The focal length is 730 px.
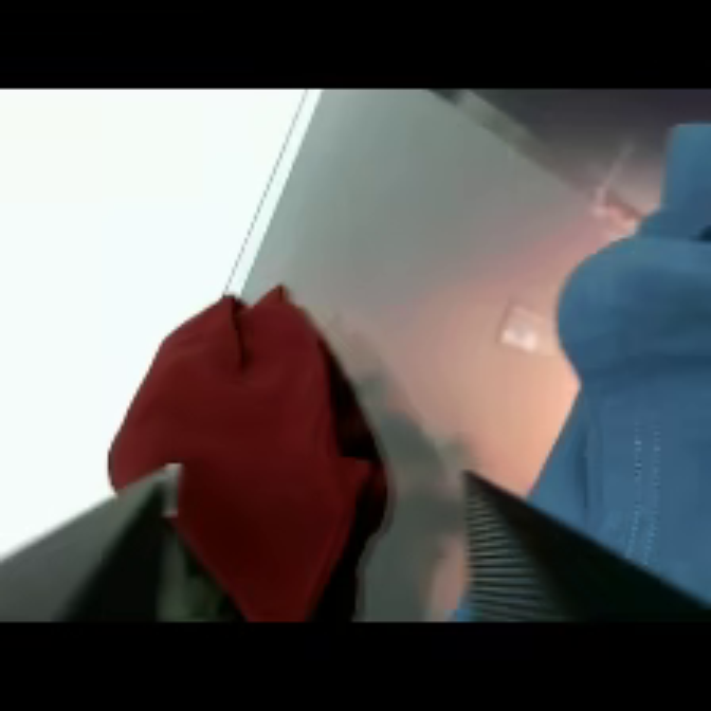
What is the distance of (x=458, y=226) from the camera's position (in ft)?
1.315

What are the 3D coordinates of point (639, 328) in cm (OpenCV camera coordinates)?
(11.9, -2.4, 26.2)

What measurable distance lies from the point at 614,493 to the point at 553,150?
0.599 feet

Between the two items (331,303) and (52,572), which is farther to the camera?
(331,303)

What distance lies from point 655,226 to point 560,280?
5.0 centimetres

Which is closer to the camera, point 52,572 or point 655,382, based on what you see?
point 52,572

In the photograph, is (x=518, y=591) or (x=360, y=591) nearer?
(x=518, y=591)

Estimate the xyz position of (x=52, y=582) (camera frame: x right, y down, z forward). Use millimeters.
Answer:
(-46, 33, 130)

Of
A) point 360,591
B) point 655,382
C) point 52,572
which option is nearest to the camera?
point 52,572

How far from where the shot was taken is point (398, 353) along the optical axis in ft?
1.345

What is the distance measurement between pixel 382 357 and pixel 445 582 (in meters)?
0.147

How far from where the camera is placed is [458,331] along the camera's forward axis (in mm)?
371

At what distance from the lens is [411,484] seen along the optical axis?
14.27 inches

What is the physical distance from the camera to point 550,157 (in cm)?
35.6

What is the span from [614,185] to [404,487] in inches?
6.62

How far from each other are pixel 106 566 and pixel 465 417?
0.231 metres

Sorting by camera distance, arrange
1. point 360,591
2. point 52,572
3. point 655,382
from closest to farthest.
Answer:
point 52,572 → point 655,382 → point 360,591

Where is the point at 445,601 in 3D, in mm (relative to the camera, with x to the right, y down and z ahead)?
(60, 90, 317)

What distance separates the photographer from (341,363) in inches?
18.09

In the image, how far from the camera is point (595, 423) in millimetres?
274

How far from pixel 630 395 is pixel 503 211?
0.144 meters

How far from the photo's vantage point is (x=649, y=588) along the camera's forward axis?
13.1 centimetres

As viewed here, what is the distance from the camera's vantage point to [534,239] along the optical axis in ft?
1.137
